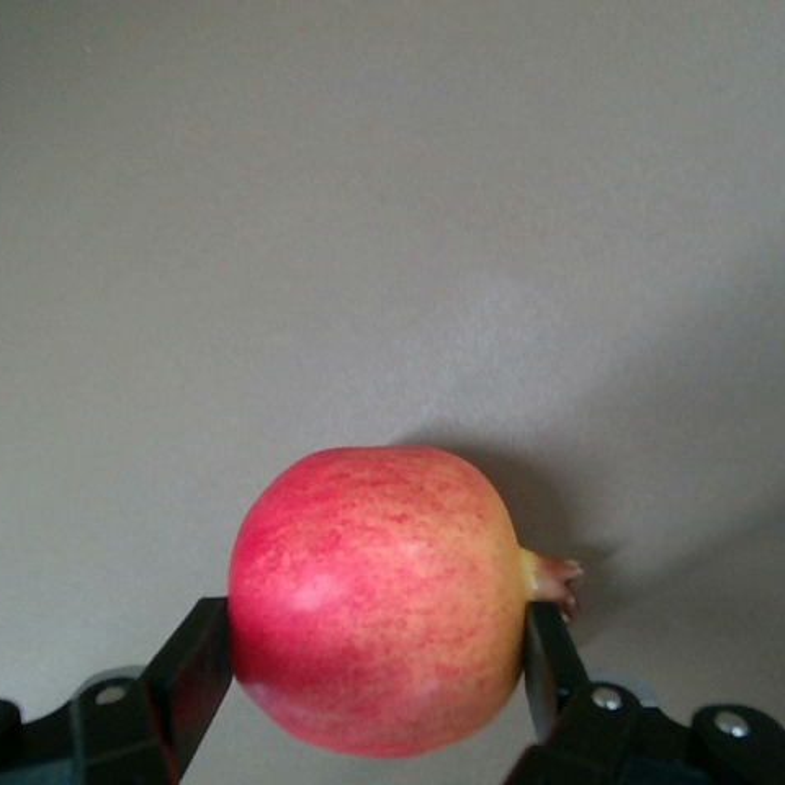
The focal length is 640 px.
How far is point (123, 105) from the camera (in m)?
0.247
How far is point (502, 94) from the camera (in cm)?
19.9
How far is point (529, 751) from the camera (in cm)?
9.1
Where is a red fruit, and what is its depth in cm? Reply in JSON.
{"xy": [381, 584], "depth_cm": 12.9}
